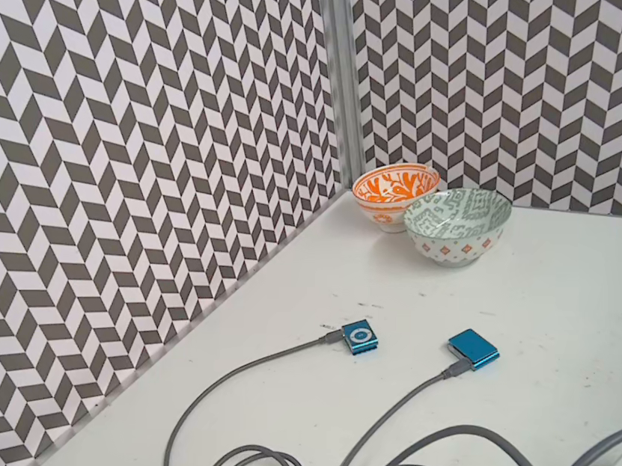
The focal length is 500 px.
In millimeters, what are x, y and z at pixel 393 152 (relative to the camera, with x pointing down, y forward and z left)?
(-112, 890, -128)

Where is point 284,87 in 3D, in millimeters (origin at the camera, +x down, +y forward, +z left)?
(-181, 753, 41)

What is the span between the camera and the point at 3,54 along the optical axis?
0.435 m

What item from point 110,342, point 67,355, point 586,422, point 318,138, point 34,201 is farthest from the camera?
point 318,138

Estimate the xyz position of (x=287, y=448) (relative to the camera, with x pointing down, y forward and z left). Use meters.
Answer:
(0.182, 0.429, 0.021)

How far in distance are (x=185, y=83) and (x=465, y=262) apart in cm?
37.3

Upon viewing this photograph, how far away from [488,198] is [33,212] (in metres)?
0.511

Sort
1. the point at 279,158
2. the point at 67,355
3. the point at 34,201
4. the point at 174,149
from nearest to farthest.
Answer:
the point at 34,201 < the point at 67,355 < the point at 174,149 < the point at 279,158

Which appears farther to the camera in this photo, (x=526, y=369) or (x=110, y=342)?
(x=110, y=342)

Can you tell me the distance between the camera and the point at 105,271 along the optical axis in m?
0.533

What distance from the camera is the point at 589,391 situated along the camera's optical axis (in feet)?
1.451

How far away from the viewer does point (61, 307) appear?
1.611ft

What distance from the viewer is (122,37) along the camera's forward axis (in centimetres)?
53.2

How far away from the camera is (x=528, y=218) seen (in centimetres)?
68.5

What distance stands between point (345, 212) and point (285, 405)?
37.1cm

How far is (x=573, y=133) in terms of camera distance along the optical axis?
0.750 m

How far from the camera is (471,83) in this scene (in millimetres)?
787

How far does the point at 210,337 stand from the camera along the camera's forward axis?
1.912ft

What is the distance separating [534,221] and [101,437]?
22.36 inches

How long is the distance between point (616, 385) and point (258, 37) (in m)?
0.539

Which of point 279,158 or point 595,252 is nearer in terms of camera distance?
point 595,252

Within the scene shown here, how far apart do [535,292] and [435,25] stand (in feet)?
1.273

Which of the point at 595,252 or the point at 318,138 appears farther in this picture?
the point at 318,138
